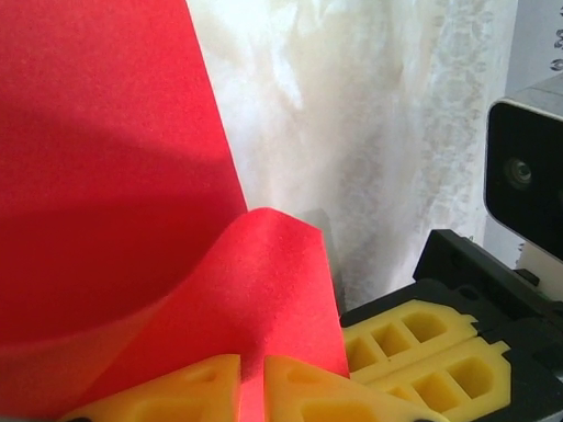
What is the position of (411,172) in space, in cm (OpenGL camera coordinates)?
(6.3, 1.9, -21.8)

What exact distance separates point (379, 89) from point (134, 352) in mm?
130

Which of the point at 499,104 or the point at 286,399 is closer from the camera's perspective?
the point at 286,399

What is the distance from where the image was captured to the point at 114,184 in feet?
0.212

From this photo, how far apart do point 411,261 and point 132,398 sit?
0.205 m

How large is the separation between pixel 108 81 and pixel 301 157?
0.067 meters

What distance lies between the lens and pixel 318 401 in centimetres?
7.1

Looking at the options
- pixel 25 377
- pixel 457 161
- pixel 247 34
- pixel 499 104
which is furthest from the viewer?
pixel 457 161

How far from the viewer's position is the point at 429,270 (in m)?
0.156

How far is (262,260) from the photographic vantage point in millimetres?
86

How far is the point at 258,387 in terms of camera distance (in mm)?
93

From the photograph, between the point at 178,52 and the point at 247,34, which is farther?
the point at 247,34

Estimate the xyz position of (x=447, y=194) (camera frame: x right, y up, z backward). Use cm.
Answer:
(11.5, 1.1, -30.9)

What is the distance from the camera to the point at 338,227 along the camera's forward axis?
151 millimetres

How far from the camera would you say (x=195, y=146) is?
7.8 centimetres

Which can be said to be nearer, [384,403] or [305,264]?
[384,403]

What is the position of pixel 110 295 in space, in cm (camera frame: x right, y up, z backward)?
(-2.7, -1.4, -6.7)

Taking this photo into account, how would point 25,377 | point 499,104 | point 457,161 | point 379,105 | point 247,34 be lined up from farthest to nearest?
point 457,161, point 379,105, point 499,104, point 247,34, point 25,377

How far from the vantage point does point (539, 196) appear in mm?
115

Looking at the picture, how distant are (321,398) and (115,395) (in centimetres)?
3.4

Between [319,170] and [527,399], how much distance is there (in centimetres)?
7.6

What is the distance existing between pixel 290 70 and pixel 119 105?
0.056 metres

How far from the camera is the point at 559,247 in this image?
11.7 centimetres
